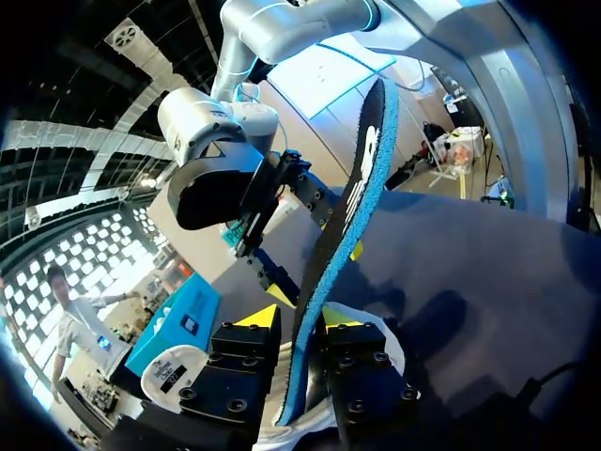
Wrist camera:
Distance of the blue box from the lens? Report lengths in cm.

52.7

